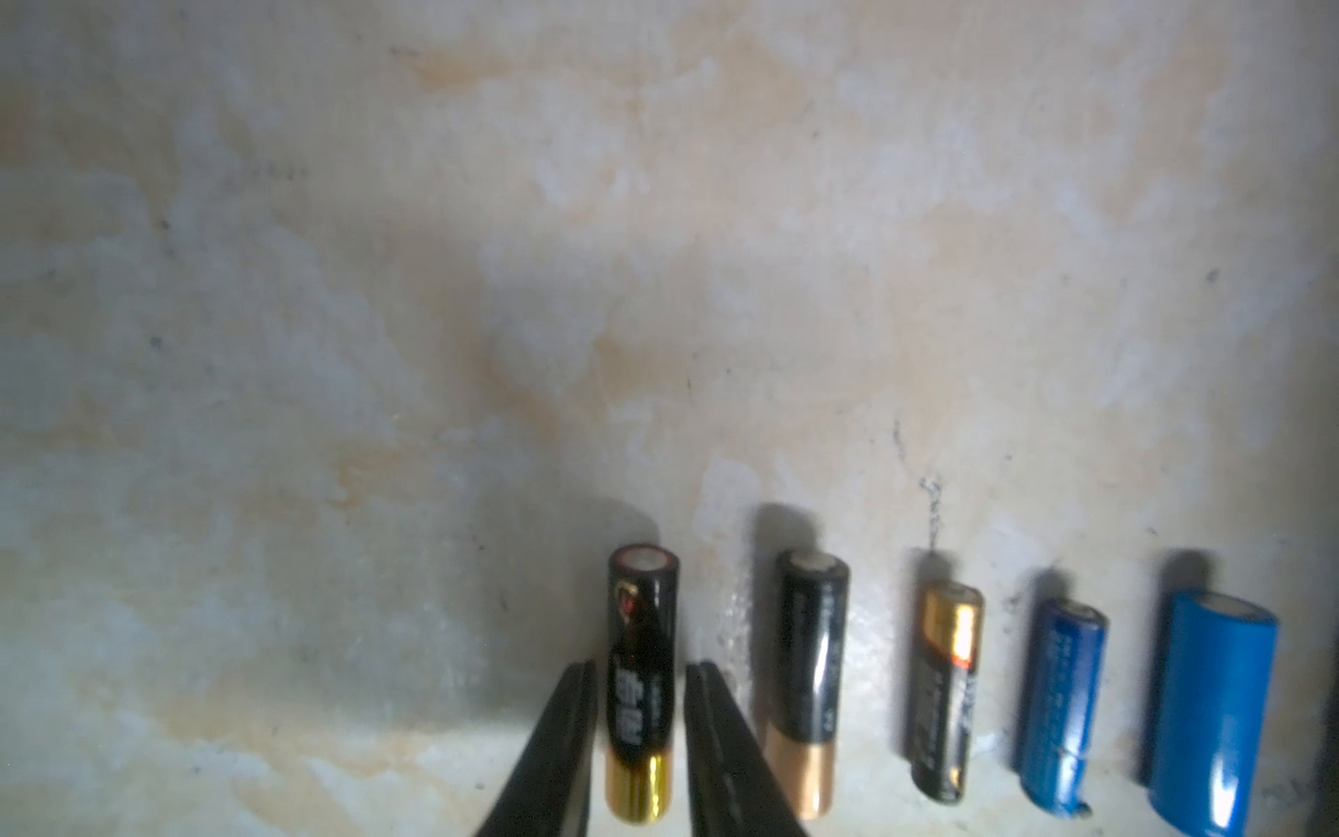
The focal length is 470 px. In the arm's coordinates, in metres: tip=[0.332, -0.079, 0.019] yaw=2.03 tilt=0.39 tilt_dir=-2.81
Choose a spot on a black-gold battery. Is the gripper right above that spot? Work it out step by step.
Black-gold battery: at (644, 602)
Where the gripper would land: (655, 684)
Error right in the image ≈ -0.002 m
Error up in the image ≈ 0.020 m
Image right, in the arm's axes = (cos(yaw), sin(yaw)) = (cos(2.03), sin(2.03)) = (-0.443, 0.896)
Image up, in the arm's axes = (-sin(yaw), cos(yaw)) = (-0.896, -0.443)
Move = error right × image right + error up × image up = -0.002 × (-0.443, 0.896) + 0.020 × (-0.896, -0.443) = (-0.017, -0.011) m
Target = tip + move = (0.332, -0.079) + (-0.017, -0.011) = (0.315, -0.090) m
Length of the move = √((-0.017)² + (-0.011)²) = 0.02025 m
Lined up (within 0.02 m)? 0.02025 ≥ 0.02, so no
